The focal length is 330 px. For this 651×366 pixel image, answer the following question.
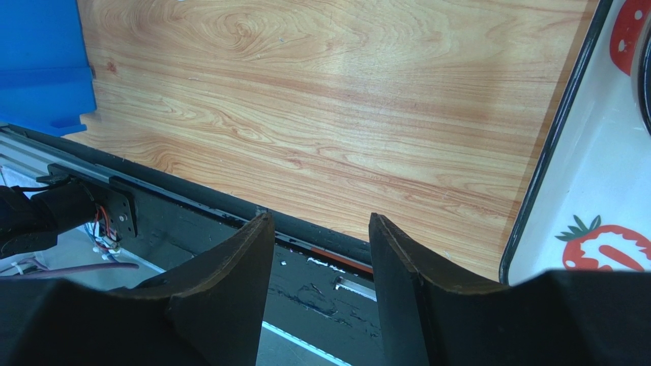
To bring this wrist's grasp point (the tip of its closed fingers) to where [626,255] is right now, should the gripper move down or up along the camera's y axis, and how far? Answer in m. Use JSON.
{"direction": "down", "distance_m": 0.029}

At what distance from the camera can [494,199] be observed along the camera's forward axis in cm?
23.0

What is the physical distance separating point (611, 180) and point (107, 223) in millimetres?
580

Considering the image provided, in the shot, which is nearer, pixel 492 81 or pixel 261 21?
pixel 492 81

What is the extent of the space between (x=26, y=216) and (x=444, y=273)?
50.1 centimetres

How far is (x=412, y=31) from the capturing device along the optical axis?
218 mm

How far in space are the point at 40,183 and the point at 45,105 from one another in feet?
0.898

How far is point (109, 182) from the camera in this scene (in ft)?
1.530

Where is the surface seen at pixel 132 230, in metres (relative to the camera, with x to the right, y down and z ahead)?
(-0.269, 0.069, 0.464)

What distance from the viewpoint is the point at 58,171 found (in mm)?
510

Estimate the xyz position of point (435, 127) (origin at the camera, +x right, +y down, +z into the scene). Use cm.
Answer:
(8.1, -3.9, 23.2)

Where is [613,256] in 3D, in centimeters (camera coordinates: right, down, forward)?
(18.4, 4.7, 20.5)

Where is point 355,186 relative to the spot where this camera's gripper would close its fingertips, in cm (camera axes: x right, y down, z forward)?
(3.0, -1.3, 13.1)

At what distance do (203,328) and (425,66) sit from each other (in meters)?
0.212

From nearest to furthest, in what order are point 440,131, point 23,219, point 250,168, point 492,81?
point 492,81
point 440,131
point 250,168
point 23,219

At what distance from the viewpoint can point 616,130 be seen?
18.2 cm

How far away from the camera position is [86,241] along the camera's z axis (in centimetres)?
56.3

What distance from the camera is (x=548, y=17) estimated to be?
0.183 meters

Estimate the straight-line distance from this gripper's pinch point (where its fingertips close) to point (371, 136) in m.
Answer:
0.126

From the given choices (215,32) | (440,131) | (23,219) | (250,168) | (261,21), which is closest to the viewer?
(440,131)

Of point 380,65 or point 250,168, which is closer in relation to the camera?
point 380,65

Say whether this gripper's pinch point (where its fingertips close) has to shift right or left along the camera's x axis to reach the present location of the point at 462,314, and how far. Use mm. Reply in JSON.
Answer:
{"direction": "right", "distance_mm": 22}

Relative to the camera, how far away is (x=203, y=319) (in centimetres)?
6.5

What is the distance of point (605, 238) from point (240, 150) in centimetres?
29.4

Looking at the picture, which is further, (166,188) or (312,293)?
(166,188)

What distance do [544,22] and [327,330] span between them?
0.324 m

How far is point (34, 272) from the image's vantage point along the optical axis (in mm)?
696
